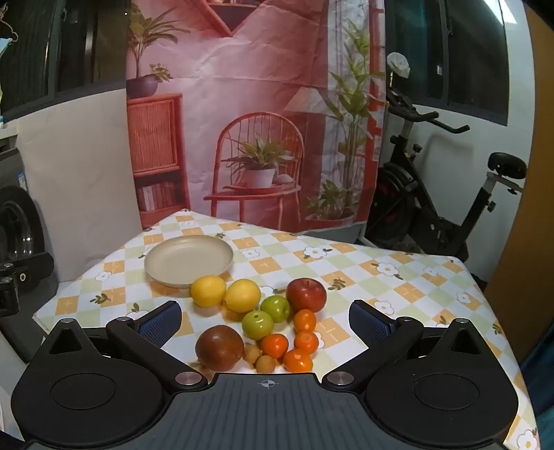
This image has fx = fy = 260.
Q: By how much does the camera's distance to pixel (298, 192) exceed its distance to pixel (378, 381)?
A: 1.173 meters
Q: By how much does the camera's distance to pixel (342, 220) exceed its distance to pixel (148, 293)?
A: 0.955 meters
Q: By how much does the camera's distance to pixel (189, 180) exceed its distance to pixel (295, 265)?
A: 0.420 meters
Q: Find the distance between pixel (470, 288) and the camera.
A: 0.472 meters
